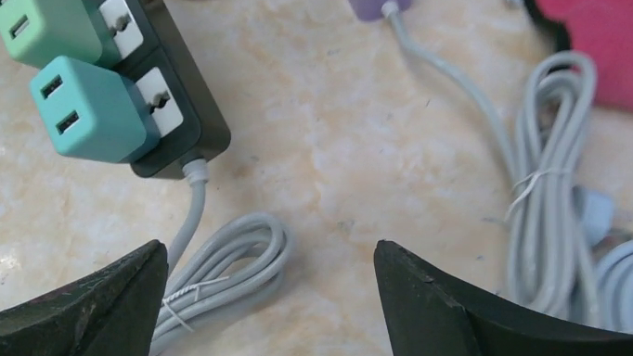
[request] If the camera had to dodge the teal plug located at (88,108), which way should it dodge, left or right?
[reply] right
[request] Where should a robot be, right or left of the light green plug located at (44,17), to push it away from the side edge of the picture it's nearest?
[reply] left
